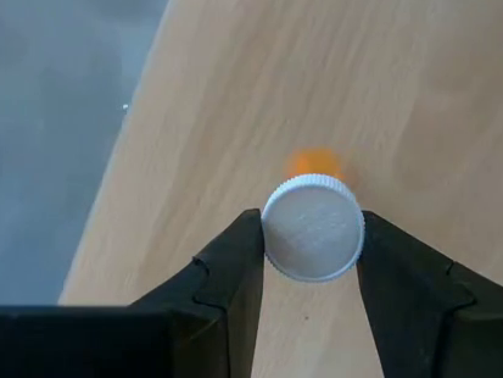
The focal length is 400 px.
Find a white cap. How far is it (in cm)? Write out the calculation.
Pixel: (311, 213)
Edge pixels: (313, 174), (313, 281)
Size in pixels = 281 - 174 = 107 px
True size ≈ 2.6 cm
Distance = focal length · true size / size in pixels = 400 · 2.6 / 107 = 9.7 cm
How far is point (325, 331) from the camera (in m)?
0.161
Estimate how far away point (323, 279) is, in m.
0.095
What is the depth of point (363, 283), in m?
0.097
